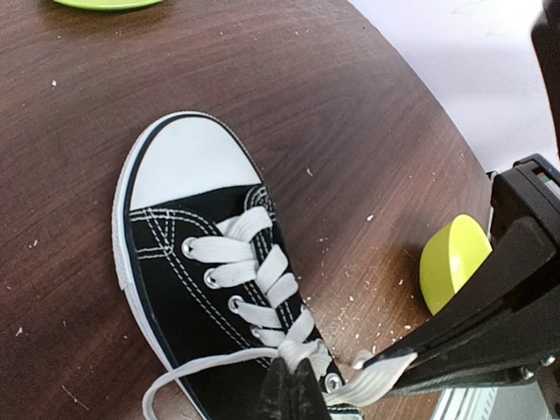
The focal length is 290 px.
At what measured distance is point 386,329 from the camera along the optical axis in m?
0.220

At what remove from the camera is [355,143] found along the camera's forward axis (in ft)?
0.911

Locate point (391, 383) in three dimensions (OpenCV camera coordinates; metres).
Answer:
(0.031, 0.050, 0.076)

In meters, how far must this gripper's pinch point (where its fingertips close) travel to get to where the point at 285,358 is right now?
0.007

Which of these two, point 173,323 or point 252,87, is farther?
point 252,87

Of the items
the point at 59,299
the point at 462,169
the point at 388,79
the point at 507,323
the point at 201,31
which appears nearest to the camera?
the point at 507,323

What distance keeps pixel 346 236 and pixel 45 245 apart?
0.207 m

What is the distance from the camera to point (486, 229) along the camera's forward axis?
15.51 inches

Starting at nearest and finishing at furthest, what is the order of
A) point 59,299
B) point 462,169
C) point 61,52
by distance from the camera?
point 59,299 → point 61,52 → point 462,169

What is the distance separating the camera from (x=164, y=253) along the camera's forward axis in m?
0.125

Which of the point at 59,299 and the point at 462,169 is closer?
the point at 59,299

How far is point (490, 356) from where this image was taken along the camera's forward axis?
0.215 ft

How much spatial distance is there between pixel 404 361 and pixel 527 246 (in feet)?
0.177

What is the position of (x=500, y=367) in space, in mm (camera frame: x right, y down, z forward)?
(64, 44, 65)

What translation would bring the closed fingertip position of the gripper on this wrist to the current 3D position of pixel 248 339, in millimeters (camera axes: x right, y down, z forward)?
(-19, 3, 36)

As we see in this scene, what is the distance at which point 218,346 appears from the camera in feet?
0.414

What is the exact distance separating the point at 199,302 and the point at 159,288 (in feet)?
0.063

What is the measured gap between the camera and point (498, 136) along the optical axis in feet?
1.540

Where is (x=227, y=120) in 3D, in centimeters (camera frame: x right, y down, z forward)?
(-4.4, -7.3, 20.9)

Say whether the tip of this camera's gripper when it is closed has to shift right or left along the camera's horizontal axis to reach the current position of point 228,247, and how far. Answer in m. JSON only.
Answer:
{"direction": "left", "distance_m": 0.028}

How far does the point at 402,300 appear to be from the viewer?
24.0 centimetres

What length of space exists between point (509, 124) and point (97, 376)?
0.677 m

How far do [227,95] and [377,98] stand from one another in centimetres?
20.8

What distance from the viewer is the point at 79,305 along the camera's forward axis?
12.2cm

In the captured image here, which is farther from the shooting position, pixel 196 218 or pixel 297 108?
pixel 297 108

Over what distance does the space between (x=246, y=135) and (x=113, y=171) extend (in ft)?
0.328

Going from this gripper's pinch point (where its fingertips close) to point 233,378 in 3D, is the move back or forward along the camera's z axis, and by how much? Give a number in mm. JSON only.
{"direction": "forward", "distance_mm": 28}
